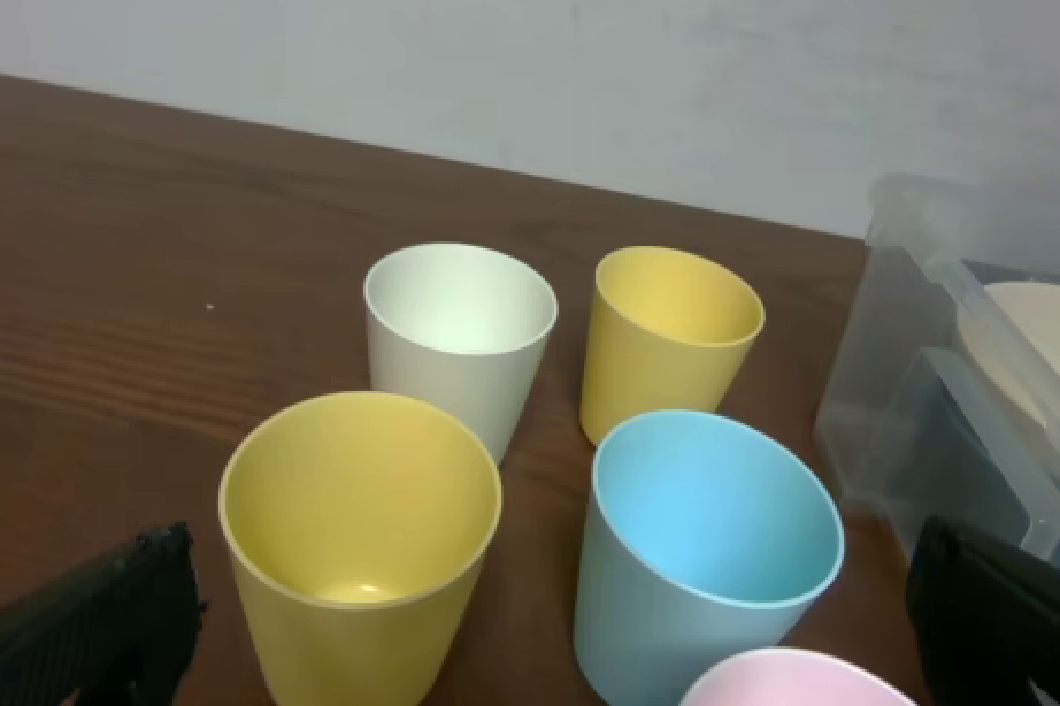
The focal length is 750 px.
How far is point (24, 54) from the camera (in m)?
0.619
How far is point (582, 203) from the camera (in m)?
0.594
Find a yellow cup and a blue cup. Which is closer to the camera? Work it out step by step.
Yellow cup: pixel (679, 311), depth ≈ 36.5 cm
Blue cup: pixel (713, 534), depth ≈ 26.9 cm
Compare the depths: 26.9 < 36.5
Closer to the camera: blue cup
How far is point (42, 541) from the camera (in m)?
0.269
